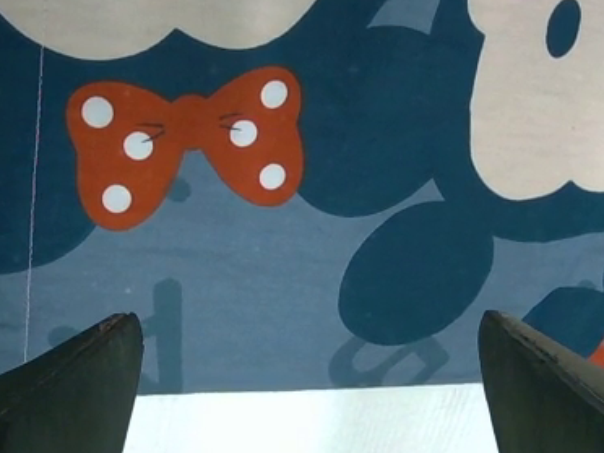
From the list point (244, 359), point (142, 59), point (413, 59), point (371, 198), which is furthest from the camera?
point (244, 359)

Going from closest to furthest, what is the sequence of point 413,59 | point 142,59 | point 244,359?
point 142,59 → point 413,59 → point 244,359

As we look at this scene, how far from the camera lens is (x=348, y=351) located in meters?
0.279

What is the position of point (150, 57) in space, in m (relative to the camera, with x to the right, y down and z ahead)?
(-0.046, -0.051, 0.192)

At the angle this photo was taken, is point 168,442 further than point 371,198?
Yes

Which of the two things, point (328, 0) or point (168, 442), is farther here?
point (168, 442)

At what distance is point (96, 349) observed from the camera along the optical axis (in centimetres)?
11.8

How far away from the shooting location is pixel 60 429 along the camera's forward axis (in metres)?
0.101

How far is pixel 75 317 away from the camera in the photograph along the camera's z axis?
22.9 cm

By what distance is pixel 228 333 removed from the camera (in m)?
0.254

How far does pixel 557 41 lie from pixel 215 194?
0.134 m

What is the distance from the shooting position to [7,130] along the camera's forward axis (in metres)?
0.190

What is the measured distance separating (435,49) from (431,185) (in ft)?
0.176

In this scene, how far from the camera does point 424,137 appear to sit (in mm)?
235

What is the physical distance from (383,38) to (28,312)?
15.5 cm

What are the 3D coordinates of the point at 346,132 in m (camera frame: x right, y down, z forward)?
(0.016, -0.033, 0.225)

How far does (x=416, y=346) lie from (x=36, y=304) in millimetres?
164

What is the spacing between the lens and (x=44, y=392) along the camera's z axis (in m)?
0.096

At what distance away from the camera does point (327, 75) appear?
212mm

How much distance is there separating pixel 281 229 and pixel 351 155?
38 mm

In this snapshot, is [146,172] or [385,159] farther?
[385,159]

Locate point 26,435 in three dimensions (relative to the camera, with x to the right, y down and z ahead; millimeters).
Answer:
(-40, 30, 90)

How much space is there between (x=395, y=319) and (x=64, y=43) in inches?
6.76
